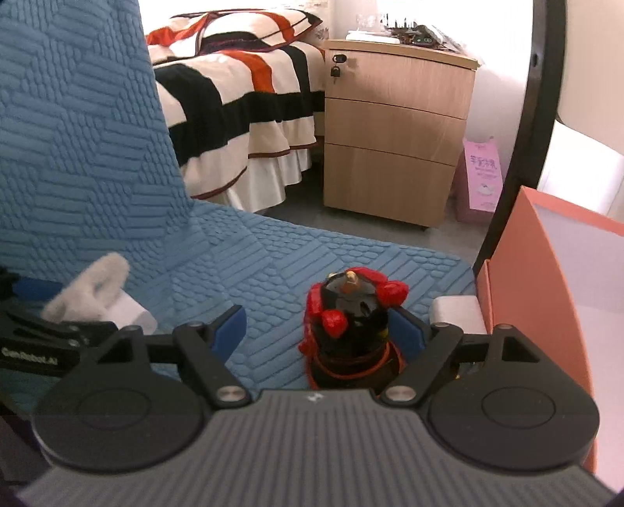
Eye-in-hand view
Input: Is it more than 23 centimetres from the camera to the point at (86,344)? (Y/N)
Output: N.
Input: Tell me how far into the scene the point at (115,152) sits, measured from the camera.
Output: Roughly 24.8 centimetres.
Input: Which one's nearer, the point at (168,208) or the point at (397,61)?
Output: The point at (168,208).
Input: Find the real distance, not the image one, between the point at (115,152) and the point at (321,250).
Output: Roughly 25.5 centimetres.
Input: how far away is the point at (321,250) from the camera in this shot
Output: Roughly 30.7 centimetres.
Input: So how far away from us is the point at (108,231) in this picture?
Output: Roughly 26.0 centimetres.
Input: Measure how far the point at (168,208) and the point at (151,332) are from each other.
Output: Roughly 17.4 centimetres.
